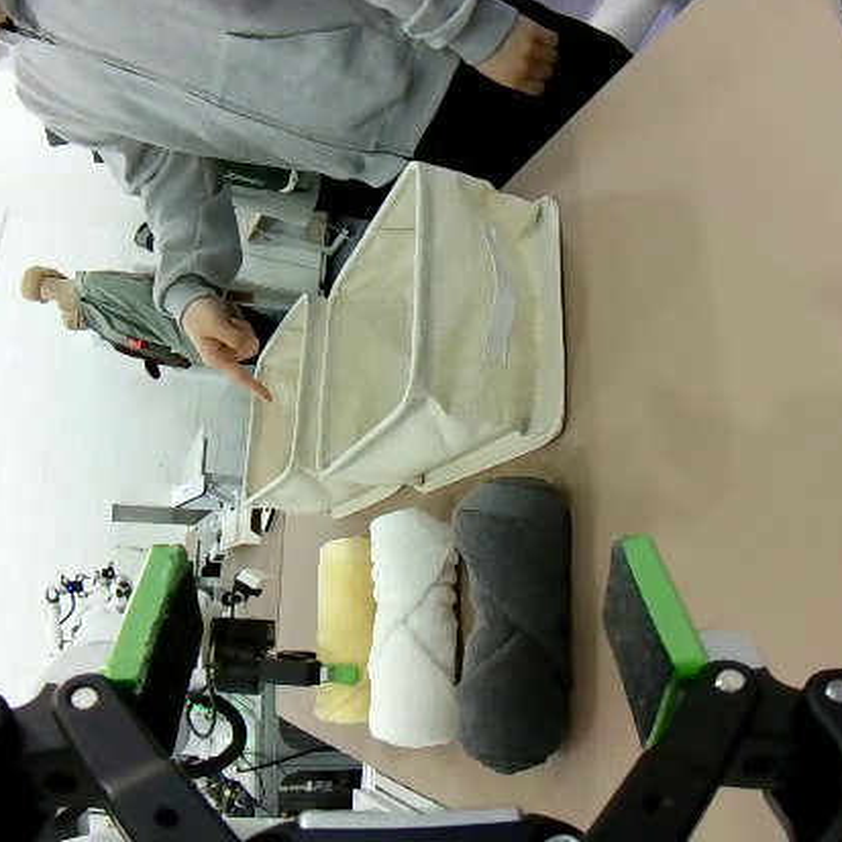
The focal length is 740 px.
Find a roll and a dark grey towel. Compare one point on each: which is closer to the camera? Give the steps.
Roll: pixel (416, 626), depth ≈ 61.8 cm
Dark grey towel: pixel (510, 524), depth ≈ 50.8 cm
Comparison: 50.8 < 61.8
Closer to the camera: dark grey towel
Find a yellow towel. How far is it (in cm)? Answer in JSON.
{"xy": [343, 557], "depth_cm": 82.3}
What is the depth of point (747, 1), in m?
0.432
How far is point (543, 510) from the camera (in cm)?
51.2
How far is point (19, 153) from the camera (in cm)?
524.0
